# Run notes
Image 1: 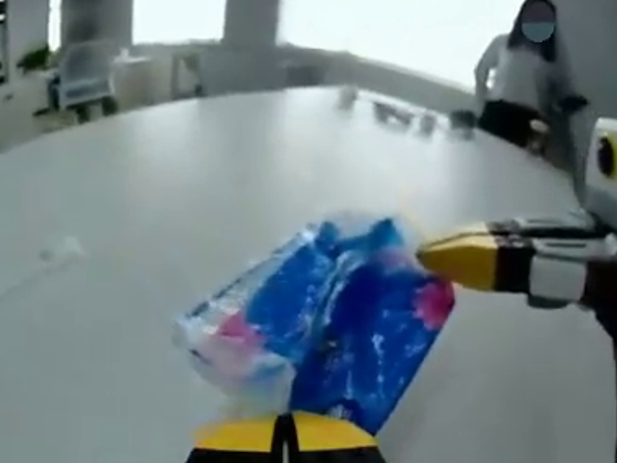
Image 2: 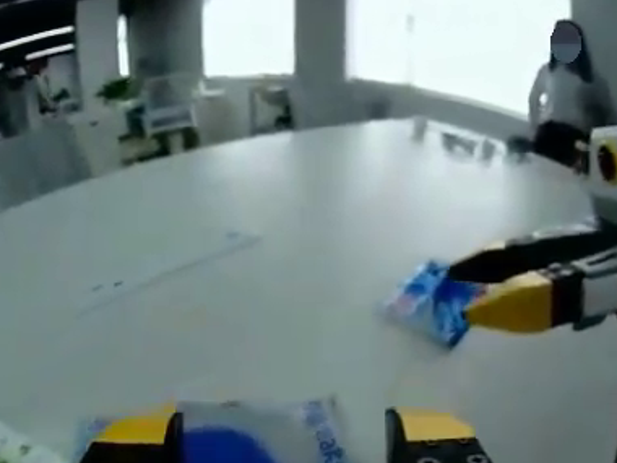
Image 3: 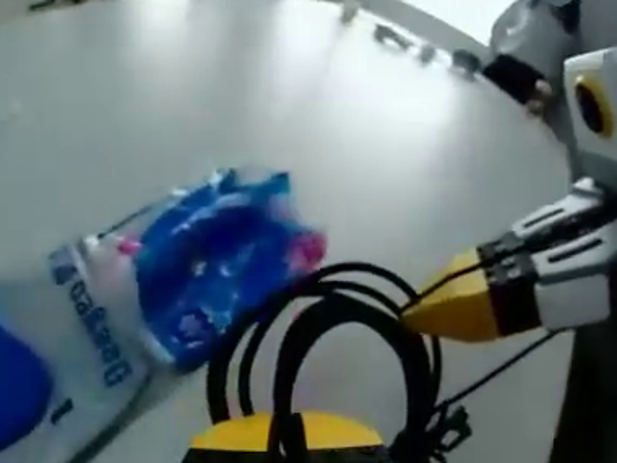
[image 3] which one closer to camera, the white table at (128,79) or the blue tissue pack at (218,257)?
blue tissue pack
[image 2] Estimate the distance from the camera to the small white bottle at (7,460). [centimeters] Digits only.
12.7
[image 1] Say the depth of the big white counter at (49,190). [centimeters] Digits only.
42.8
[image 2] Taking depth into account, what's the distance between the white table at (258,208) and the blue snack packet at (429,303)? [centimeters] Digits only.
38.3
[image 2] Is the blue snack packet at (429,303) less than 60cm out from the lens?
yes
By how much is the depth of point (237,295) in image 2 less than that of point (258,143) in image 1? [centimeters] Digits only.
26.1
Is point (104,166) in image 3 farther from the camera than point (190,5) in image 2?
no
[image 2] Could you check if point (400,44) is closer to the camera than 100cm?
no
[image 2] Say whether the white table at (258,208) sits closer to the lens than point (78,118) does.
yes
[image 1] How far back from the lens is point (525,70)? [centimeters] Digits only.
129.3
